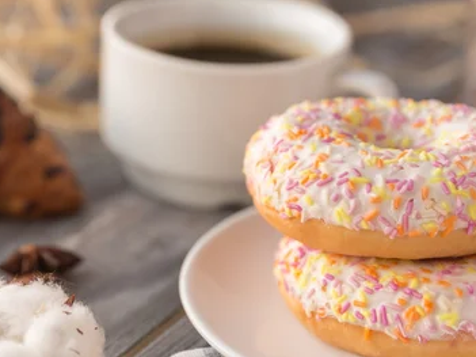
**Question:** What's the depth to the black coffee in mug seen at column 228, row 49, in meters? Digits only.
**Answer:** 0.56

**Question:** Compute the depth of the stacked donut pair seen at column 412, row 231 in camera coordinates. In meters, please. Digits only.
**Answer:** 0.39

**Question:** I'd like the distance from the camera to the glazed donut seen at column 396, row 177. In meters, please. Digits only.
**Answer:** 0.39

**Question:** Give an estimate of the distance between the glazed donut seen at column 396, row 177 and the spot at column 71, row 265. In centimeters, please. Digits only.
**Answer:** 13

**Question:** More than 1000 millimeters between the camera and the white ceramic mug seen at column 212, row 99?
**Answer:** No.

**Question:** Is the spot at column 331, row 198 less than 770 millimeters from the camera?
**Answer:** Yes.

